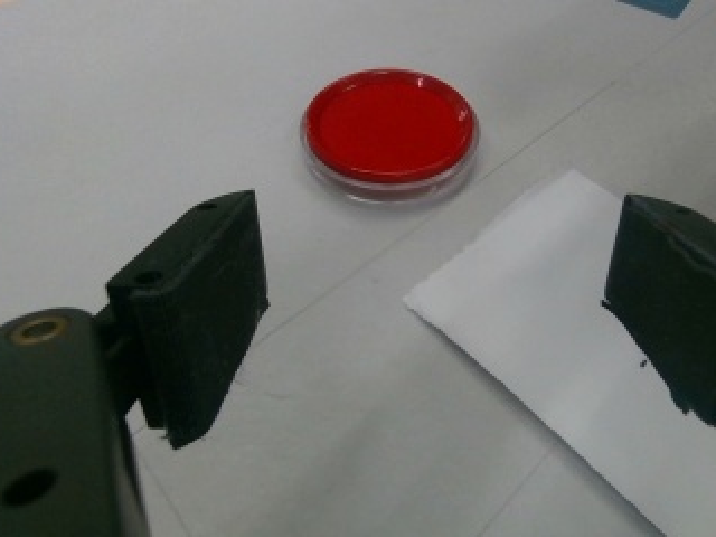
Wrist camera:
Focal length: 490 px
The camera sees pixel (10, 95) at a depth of 26 cm.
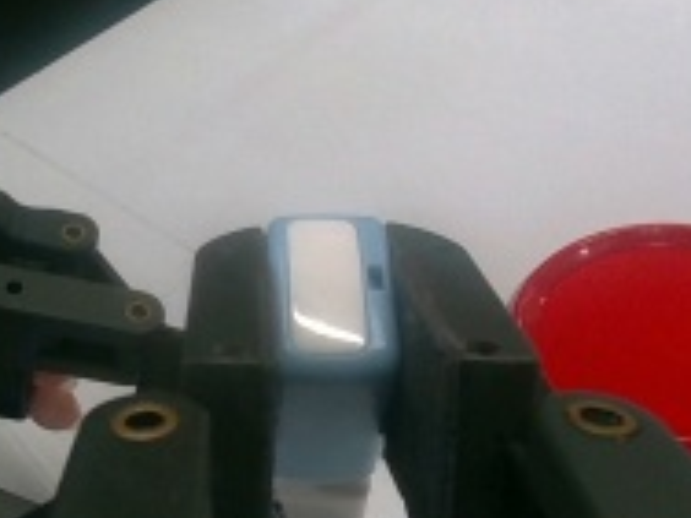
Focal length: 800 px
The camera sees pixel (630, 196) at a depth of 27 cm.
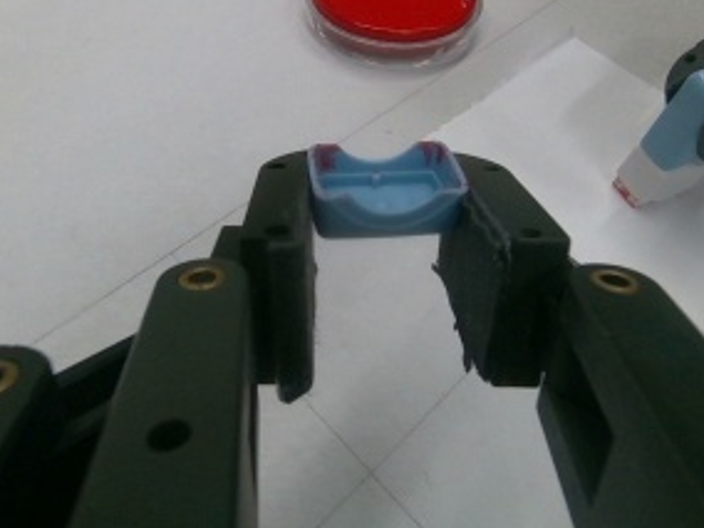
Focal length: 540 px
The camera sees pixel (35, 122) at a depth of 20 cm.
